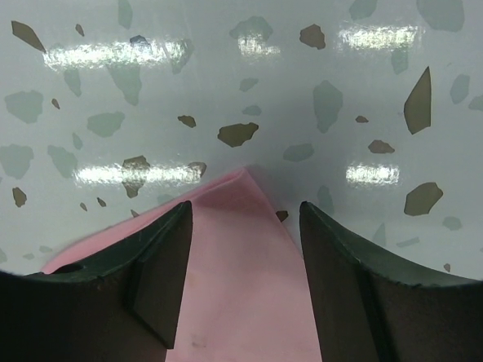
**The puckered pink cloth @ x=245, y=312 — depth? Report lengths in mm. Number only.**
182

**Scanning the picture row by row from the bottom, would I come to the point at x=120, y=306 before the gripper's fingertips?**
yes

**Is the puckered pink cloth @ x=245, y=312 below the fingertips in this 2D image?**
yes

